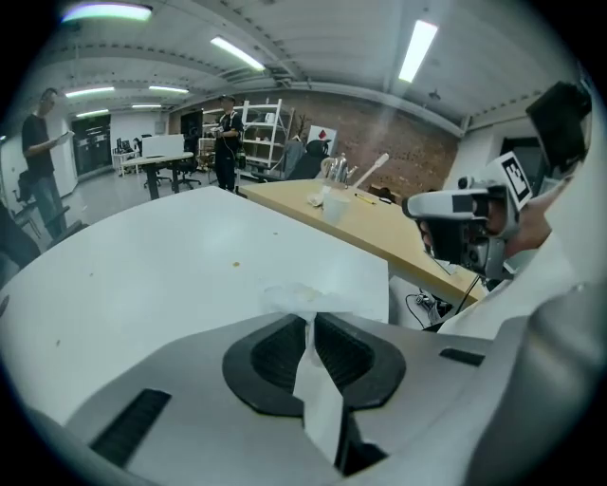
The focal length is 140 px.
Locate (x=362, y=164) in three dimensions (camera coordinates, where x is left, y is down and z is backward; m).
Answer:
(-1.258, -1.737, -2.904)

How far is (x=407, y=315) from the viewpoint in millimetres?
1130

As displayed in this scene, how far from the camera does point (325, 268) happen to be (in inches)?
9.37

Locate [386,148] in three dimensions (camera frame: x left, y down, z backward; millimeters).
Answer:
(-1738, -2037, -2586)

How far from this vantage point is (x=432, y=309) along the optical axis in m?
1.183

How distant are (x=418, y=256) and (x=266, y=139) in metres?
3.993

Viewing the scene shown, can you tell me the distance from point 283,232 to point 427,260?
439mm

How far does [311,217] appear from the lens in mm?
422

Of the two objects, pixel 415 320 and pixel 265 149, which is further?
pixel 265 149

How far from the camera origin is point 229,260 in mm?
199

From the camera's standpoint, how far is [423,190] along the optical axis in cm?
263.6

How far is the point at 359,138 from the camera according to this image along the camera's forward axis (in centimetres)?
267.6

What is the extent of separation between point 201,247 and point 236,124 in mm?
2361

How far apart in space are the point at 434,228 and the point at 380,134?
3594 mm

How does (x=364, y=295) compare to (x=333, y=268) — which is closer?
(x=364, y=295)

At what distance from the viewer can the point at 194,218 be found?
0.263 m

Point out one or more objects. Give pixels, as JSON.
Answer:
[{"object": "tissue", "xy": [318, 380]}]

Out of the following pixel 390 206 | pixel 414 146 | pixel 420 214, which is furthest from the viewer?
pixel 414 146
